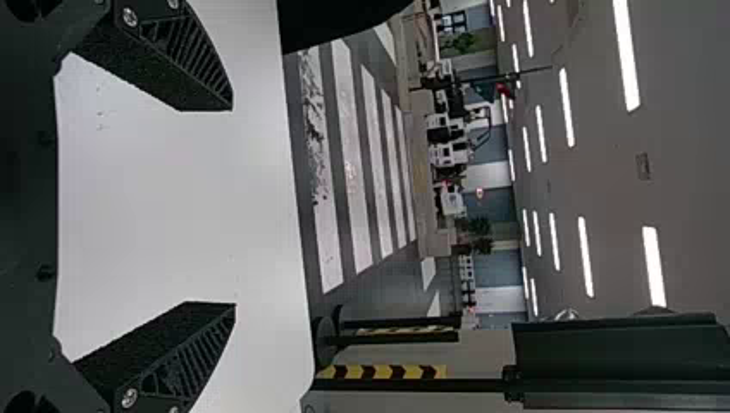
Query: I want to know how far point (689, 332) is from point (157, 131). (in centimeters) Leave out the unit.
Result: 177
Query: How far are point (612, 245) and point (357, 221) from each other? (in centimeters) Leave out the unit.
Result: 345
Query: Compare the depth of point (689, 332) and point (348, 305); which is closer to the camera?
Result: point (689, 332)
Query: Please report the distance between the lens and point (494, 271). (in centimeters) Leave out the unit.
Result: 1100
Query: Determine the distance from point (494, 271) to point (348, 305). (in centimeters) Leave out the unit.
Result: 890
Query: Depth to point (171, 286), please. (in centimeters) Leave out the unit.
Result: 41
